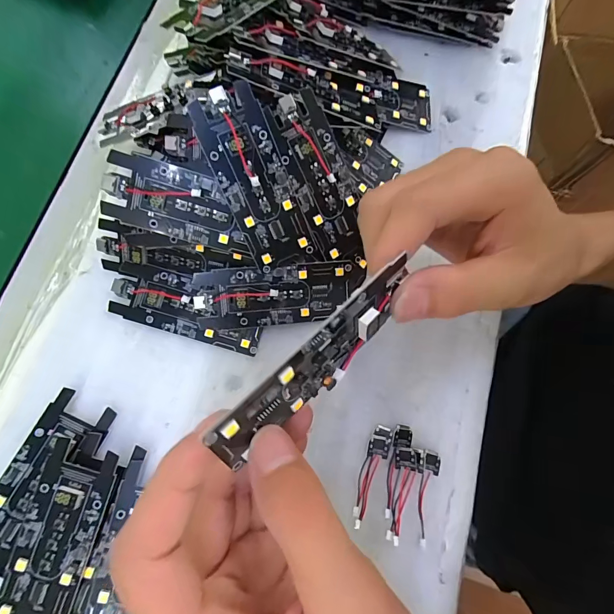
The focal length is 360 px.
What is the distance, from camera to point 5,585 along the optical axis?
0.19m

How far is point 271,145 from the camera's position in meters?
0.20

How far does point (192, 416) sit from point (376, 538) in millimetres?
129

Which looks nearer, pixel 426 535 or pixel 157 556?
pixel 157 556

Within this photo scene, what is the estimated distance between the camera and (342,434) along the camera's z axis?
0.22 metres

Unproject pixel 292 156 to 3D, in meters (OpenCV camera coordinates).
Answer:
(-0.009, -0.087, 0.210)

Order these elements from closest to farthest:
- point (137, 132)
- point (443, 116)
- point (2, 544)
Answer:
point (2, 544) → point (137, 132) → point (443, 116)

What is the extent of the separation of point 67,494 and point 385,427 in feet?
0.58

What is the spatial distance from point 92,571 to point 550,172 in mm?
561

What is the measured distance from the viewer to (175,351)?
0.757ft

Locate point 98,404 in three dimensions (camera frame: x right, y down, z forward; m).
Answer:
(-0.125, 0.059, 0.218)

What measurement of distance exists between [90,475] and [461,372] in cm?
22.6

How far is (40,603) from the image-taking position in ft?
0.62

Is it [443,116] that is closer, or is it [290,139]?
[290,139]

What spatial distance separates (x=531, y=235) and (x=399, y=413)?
0.13 meters

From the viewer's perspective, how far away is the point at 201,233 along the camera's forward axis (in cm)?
21.3

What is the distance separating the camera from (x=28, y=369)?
0.22m

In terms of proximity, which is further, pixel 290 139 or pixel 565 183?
pixel 565 183

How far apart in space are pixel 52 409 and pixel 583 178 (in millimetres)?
562

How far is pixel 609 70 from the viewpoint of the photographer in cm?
66.1

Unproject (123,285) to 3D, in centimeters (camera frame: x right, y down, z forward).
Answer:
(-11.8, -1.4, 23.3)

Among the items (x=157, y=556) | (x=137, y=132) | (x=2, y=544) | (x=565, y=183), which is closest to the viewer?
(x=157, y=556)

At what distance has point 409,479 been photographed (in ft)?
0.72
